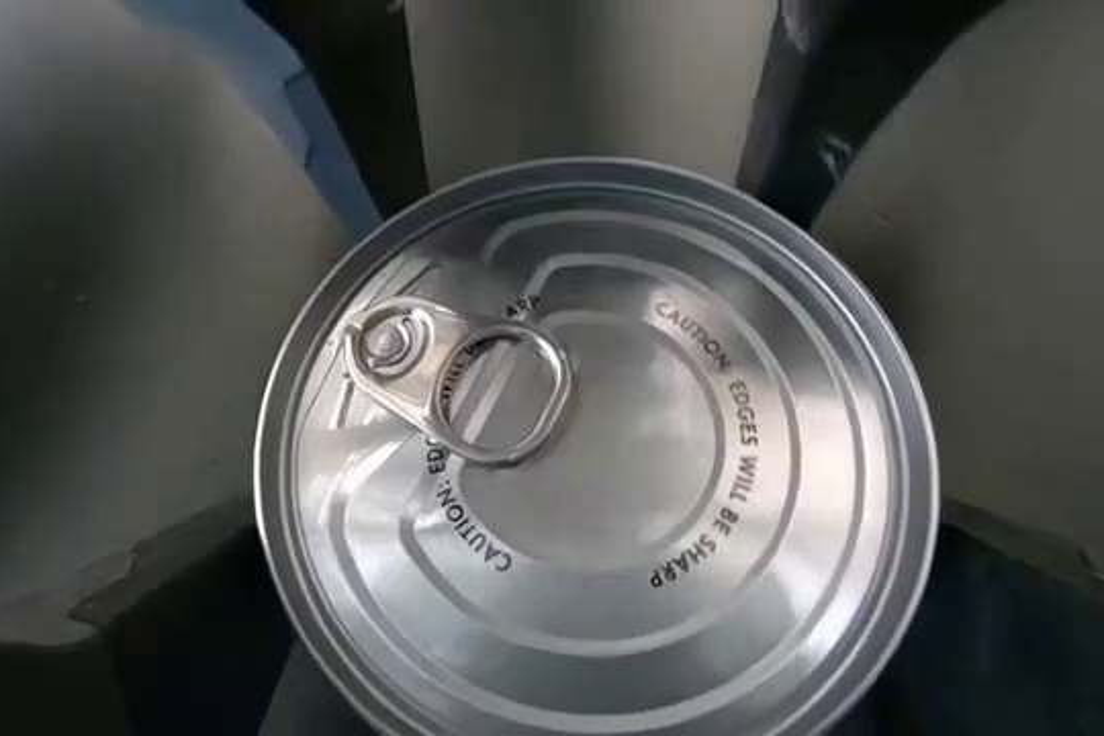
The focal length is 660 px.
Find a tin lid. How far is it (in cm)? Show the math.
Pixel: (620, 559)
Edge pixels: (258, 446), (931, 446)
Size in pixels = 931 − 258 = 673 px
Physical size ≈ 8.6 cm
Distance from the camera = focal length × physical size ÷ size in pixels = 660 × 8.6 ÷ 673 = 8.4 cm
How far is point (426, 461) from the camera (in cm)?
8.9
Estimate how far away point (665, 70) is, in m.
0.159
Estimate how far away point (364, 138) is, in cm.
11.0
